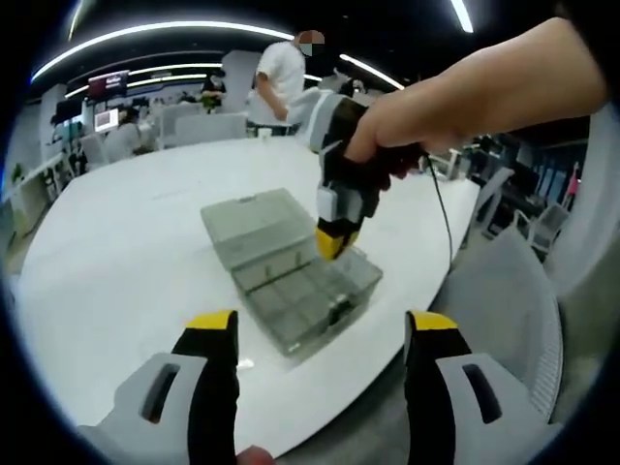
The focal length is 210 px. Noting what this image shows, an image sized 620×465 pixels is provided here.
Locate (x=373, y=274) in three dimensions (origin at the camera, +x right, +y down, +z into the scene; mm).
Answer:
(76, 67, 270)

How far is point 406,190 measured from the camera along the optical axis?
72.9 centimetres

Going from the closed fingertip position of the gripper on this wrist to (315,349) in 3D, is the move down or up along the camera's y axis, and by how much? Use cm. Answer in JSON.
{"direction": "down", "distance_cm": 9.1}

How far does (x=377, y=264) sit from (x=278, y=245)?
175mm

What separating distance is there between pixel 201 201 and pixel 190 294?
0.272m

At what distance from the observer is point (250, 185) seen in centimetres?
54.5

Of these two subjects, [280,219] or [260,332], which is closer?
[260,332]

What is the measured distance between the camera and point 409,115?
0.130 metres

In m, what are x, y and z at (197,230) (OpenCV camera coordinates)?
(-0.232, 0.008, 0.347)

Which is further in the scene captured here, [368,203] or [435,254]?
[435,254]

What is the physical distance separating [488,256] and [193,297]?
471 mm

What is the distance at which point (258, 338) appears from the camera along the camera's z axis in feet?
0.672

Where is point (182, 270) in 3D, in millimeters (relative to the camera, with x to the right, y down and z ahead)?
(-207, 69, 260)

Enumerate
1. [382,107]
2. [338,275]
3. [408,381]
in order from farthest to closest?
[338,275] → [382,107] → [408,381]

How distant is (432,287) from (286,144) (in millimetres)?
1019

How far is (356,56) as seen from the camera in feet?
11.300

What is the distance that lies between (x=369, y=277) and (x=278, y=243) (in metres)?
0.140

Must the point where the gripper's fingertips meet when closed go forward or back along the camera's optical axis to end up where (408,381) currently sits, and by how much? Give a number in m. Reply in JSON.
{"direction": "back", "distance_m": 0.055}

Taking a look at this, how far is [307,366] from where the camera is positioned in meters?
0.186

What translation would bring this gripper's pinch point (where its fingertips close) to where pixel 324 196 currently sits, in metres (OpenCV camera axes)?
(0.008, -0.079, 0.071)

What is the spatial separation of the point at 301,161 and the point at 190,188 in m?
0.462

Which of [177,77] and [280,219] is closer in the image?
[280,219]

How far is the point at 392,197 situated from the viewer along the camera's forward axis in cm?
63.9

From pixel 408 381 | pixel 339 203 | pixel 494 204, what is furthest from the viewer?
pixel 494 204

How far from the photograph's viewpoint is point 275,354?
193mm

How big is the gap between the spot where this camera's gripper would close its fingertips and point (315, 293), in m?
0.159

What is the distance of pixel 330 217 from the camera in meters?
0.199
